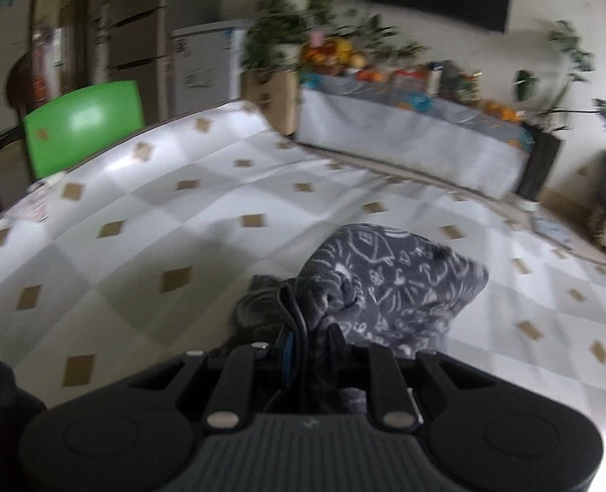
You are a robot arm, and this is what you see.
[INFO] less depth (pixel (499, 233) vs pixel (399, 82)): Pixel (499, 233)
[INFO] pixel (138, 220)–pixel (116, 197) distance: 11 cm
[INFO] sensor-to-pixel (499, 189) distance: 126 cm
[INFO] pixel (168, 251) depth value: 42 cm
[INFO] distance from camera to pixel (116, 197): 50 cm
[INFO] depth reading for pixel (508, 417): 5 cm
